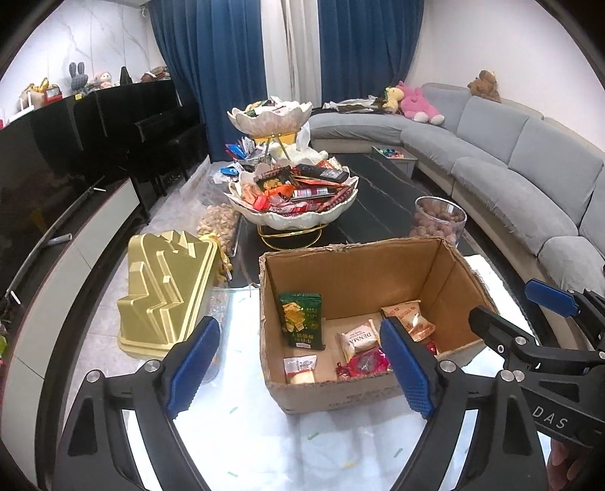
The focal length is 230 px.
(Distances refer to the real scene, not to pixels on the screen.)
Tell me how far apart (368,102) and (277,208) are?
2.008m

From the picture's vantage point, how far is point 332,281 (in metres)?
0.289

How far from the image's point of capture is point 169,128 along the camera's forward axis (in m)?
1.452

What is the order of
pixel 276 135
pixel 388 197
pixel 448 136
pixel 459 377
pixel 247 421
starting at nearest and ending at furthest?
pixel 459 377
pixel 247 421
pixel 276 135
pixel 388 197
pixel 448 136

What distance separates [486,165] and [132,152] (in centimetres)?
212.5

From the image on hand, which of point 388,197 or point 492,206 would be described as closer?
point 388,197

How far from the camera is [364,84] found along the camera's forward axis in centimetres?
197.1

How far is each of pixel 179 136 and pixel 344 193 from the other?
1767mm

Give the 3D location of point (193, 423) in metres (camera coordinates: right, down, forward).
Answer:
(-0.147, 0.230, 0.235)

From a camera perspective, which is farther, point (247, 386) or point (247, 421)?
point (247, 386)

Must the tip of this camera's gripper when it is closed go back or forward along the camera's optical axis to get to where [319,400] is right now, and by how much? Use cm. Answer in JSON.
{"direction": "forward", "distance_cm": 6.0}

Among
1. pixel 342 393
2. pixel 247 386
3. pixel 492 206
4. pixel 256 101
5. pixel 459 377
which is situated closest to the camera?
pixel 459 377

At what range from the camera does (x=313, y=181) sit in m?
0.448

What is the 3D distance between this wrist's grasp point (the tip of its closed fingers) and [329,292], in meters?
0.177

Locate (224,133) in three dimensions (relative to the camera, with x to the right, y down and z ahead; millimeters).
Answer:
(-800, -1310, 2124)

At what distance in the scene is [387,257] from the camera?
0.272 meters

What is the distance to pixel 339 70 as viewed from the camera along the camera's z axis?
6.041 ft

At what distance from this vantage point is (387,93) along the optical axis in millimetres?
1877

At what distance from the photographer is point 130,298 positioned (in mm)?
208

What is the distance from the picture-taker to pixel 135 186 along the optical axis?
49.29 inches

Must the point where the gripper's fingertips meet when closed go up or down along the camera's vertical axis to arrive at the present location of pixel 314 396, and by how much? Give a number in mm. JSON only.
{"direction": "down", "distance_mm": 85}

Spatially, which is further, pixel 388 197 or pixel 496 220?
pixel 496 220

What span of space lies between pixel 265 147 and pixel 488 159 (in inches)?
53.62

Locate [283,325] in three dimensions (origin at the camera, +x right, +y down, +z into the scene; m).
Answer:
(-0.024, 0.097, 0.316)

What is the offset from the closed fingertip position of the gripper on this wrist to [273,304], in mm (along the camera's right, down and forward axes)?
(-31, 22, 143)

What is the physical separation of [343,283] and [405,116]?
7.465ft

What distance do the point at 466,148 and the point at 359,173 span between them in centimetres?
106.9
